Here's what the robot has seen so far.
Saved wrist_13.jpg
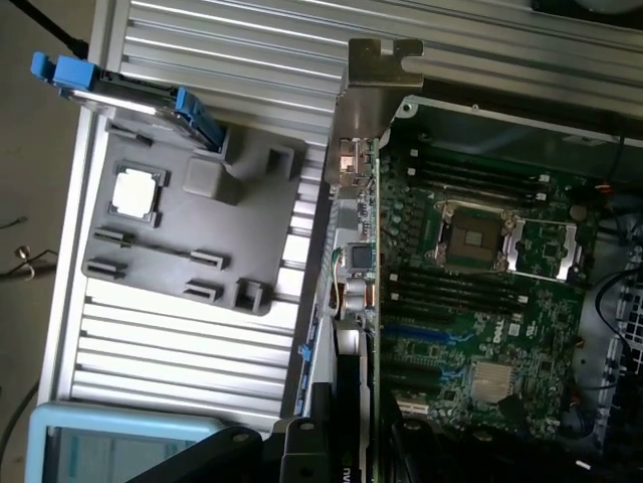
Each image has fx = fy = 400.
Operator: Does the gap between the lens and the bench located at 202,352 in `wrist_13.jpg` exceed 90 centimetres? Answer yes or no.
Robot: No.
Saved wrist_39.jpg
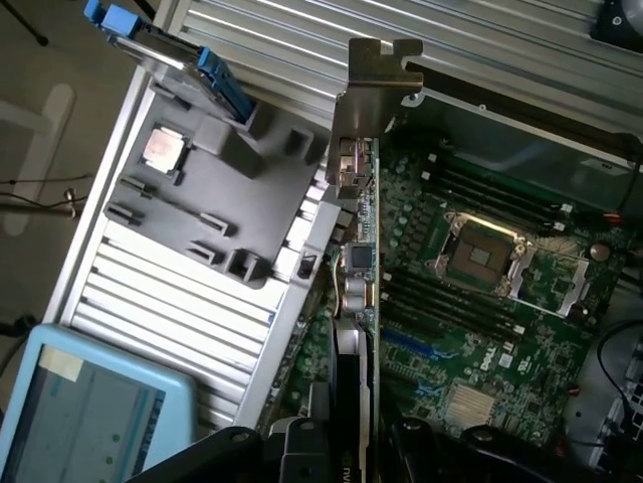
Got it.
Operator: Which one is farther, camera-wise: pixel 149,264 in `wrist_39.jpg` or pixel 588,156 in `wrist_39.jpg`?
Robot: pixel 149,264 in `wrist_39.jpg`
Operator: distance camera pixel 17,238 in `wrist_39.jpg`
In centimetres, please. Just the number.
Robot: 138.4
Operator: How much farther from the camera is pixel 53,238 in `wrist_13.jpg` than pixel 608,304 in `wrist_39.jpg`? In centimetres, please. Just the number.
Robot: 84.3
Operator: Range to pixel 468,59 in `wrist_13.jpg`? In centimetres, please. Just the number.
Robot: 45.6
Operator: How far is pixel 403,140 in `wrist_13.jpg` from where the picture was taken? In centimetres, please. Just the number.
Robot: 42.5
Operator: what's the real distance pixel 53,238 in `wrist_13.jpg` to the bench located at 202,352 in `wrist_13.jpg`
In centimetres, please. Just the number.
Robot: 107.8
